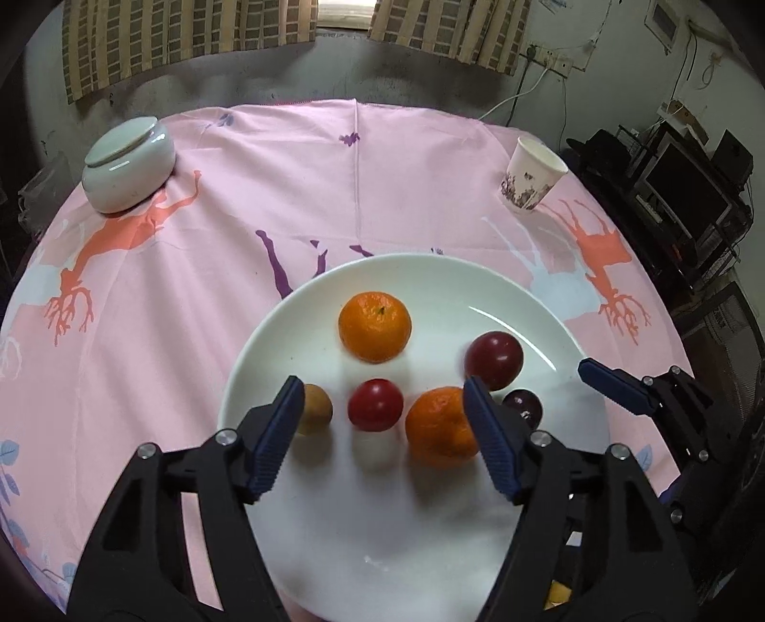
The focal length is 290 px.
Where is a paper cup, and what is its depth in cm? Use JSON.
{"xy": [535, 169], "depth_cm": 27.5}
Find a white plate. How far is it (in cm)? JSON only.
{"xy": [365, 534], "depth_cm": 12.9}
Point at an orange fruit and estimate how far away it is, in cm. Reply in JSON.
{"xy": [373, 322], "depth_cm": 16.9}
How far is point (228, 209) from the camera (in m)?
0.246
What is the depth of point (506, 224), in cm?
30.9
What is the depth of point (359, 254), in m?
0.247
